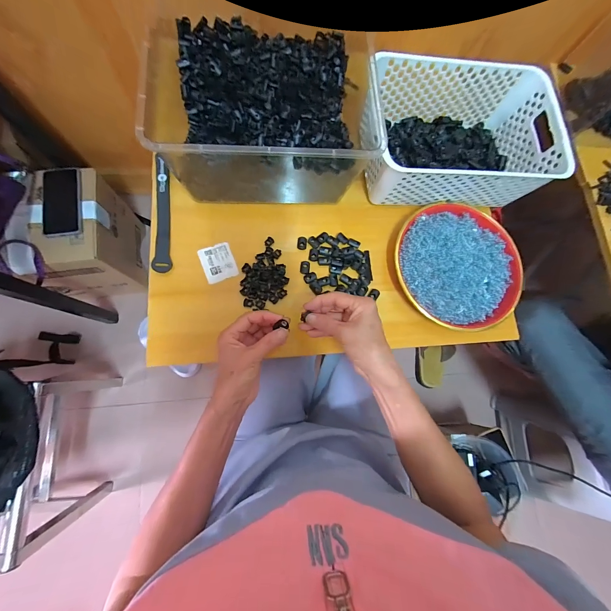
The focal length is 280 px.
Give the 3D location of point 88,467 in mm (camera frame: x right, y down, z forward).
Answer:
(-630, 469, 821)

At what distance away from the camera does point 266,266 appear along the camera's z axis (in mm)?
448

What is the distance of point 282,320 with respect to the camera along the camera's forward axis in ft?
1.143

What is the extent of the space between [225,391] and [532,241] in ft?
4.315

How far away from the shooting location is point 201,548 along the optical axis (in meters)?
0.207

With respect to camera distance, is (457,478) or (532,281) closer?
(457,478)

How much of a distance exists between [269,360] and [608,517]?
0.932 m

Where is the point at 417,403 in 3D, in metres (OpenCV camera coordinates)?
(0.126, 0.110, 0.318)

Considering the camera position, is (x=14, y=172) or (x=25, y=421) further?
(x=14, y=172)

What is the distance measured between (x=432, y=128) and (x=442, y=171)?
0.568ft

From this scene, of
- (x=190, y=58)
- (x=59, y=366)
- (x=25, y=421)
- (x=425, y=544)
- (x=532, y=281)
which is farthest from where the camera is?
(x=532, y=281)

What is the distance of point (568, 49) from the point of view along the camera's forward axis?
61.1cm

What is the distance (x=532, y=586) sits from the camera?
0.186m

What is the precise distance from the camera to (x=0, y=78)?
561mm

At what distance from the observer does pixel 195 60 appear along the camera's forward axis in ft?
1.448

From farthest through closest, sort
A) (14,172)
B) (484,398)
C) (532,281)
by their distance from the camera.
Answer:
(532,281)
(484,398)
(14,172)

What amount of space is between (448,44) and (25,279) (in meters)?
1.052

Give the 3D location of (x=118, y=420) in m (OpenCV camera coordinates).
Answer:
(-0.569, 0.349, 0.861)

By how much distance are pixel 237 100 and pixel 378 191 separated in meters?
0.273

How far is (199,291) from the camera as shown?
1.462ft

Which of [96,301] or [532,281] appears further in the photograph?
[532,281]

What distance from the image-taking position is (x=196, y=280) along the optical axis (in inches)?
17.53

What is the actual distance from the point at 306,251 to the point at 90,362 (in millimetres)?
828
